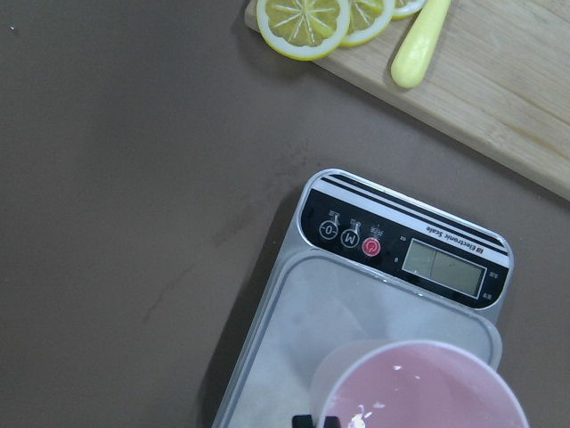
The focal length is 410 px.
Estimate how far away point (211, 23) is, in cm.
27.2
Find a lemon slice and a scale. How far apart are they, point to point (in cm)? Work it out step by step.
Lemon slice: pixel (304, 30), depth ≈ 25.6 cm
Scale: pixel (377, 265), depth ≈ 25.6 cm
Gap across the image ≈ 15.2 cm
Depth gap = 25.6 - 25.6 = 0.0 cm
Distance = √(gap across the image² + depth gap²) = √(15.2² + 0.0²) = 15.2 cm
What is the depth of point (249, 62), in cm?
27.4
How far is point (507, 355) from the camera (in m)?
0.289
